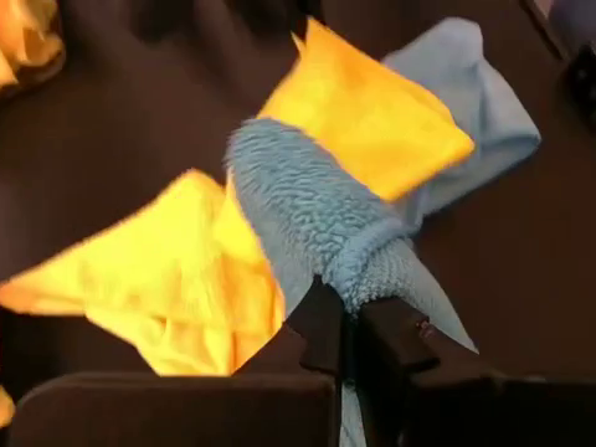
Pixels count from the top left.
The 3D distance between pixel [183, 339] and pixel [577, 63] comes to 37 cm.
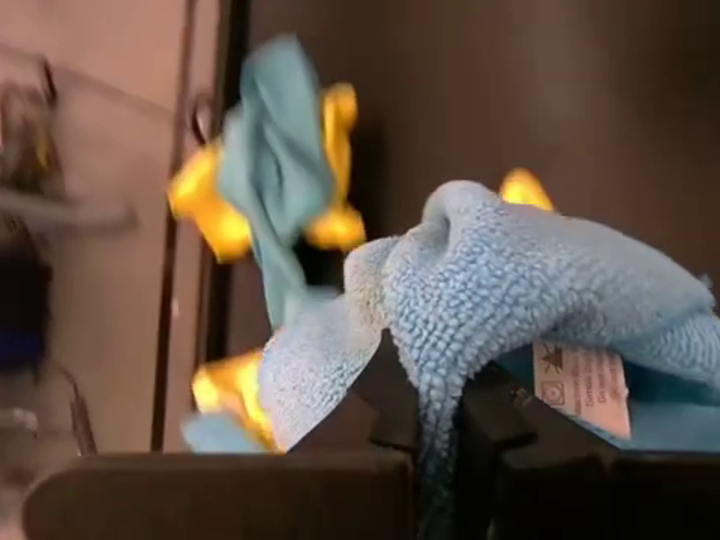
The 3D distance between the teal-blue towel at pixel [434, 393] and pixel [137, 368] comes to 194 cm.
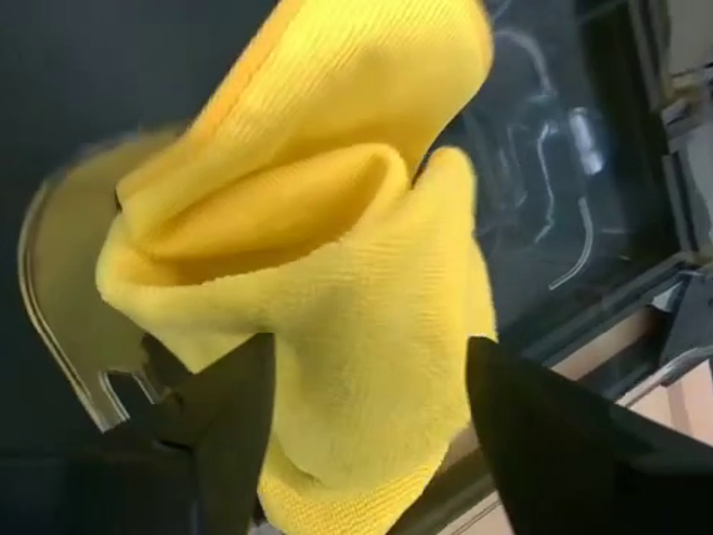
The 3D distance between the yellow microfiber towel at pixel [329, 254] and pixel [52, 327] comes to 15 cm.
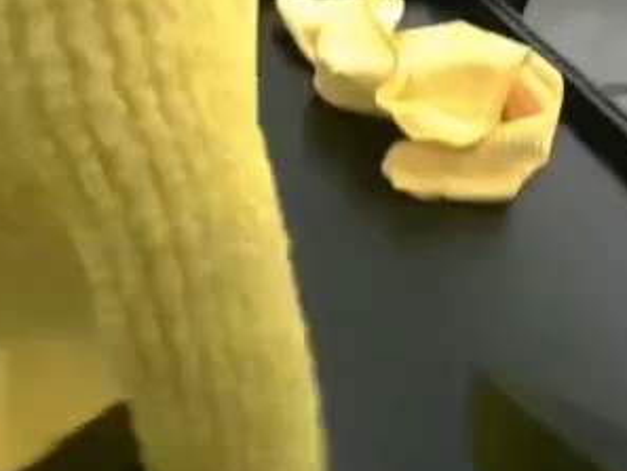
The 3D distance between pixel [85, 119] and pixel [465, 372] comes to 26 cm.
